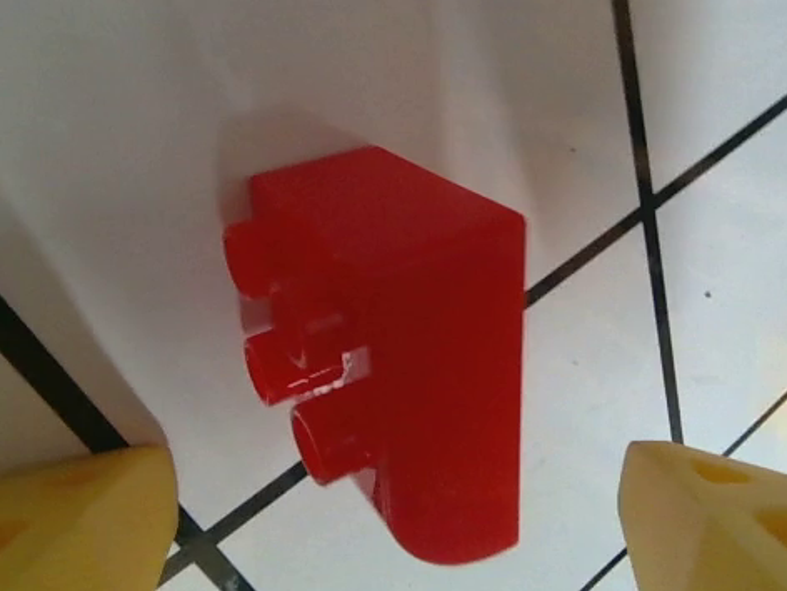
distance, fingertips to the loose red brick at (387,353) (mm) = 37
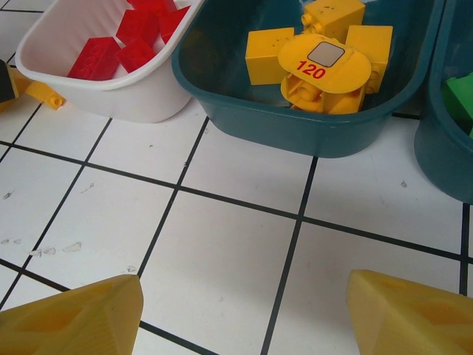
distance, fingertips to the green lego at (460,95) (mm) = 208
